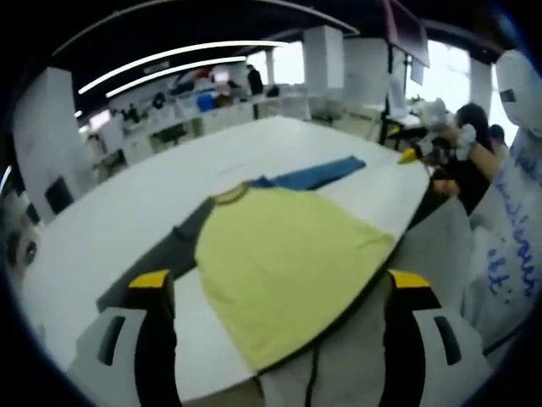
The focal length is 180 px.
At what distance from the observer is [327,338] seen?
212 millimetres

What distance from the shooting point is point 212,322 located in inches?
9.12

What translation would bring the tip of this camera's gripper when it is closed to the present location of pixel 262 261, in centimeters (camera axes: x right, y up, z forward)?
(-2.8, -7.0, 20.6)

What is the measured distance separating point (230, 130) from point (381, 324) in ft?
3.972

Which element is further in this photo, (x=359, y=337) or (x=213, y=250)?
(x=213, y=250)

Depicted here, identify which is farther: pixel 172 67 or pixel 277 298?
pixel 172 67

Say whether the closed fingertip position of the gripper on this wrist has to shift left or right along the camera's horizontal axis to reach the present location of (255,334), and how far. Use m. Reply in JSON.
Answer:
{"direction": "left", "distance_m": 0.032}

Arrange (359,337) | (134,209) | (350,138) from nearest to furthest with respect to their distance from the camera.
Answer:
(359,337), (134,209), (350,138)

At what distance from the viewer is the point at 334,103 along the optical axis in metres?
3.089

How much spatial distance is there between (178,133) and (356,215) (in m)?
3.345

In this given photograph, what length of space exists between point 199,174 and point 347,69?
523.7cm

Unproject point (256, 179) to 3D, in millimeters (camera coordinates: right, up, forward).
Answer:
(-69, 61, 566)

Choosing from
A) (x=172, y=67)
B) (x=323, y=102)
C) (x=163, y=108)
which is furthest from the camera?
(x=172, y=67)

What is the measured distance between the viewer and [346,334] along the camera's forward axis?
0.212 meters

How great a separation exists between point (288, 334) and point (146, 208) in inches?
22.09

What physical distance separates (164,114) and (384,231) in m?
2.539

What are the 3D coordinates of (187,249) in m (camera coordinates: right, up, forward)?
(-0.203, -0.115, 0.357)

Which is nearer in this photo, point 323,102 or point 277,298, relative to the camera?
point 277,298

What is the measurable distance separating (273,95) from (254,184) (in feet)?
9.553

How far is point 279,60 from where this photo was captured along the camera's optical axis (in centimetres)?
474.1

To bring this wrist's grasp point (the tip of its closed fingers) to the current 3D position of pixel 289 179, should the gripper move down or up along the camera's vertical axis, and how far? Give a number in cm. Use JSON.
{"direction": "up", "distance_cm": 11.0}

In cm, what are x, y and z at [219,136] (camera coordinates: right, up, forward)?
(-35.2, 37.1, 100.5)

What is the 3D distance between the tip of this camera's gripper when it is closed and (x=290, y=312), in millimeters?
180

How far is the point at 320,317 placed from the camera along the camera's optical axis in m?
0.234

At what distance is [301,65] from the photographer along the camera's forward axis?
14.172 ft

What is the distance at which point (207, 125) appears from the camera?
7.214 feet

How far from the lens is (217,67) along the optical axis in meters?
4.952
